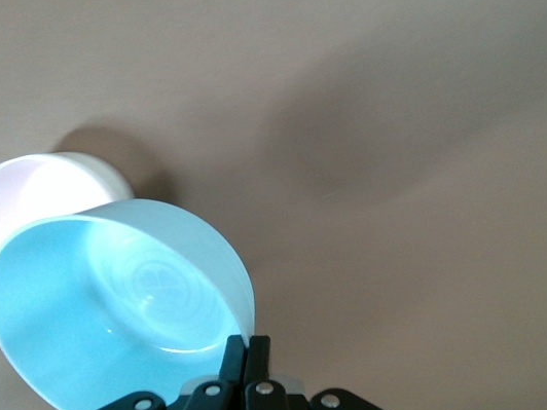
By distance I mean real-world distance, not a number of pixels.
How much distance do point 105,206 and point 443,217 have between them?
0.883 ft

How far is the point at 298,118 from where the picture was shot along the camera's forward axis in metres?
0.306

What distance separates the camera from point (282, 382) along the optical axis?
13.0 cm

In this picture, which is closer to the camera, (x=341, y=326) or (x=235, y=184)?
(x=235, y=184)

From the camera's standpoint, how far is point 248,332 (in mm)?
153

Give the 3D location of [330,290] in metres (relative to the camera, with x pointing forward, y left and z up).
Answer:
(0.367, -0.053, -0.079)

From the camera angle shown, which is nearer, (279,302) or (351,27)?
(351,27)

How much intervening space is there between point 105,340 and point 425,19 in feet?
0.914

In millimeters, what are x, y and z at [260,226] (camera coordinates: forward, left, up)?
(346, 11, -19)

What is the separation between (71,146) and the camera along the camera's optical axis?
32.3cm

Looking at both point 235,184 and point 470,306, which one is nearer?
point 235,184

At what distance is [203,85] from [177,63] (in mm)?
24

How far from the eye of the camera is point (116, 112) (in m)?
0.317

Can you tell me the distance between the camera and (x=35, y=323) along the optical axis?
0.564 ft

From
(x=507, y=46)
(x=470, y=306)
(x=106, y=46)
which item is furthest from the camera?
(x=470, y=306)

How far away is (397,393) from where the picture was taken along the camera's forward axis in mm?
407

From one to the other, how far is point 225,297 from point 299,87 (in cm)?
19.8

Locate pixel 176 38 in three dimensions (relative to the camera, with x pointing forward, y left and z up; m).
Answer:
(0.290, 0.071, 0.121)

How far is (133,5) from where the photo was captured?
0.284 meters

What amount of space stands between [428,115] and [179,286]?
218 millimetres

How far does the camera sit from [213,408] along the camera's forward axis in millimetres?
107

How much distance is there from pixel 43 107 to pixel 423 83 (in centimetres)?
29.2

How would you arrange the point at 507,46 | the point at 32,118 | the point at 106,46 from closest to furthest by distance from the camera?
the point at 507,46 < the point at 106,46 < the point at 32,118
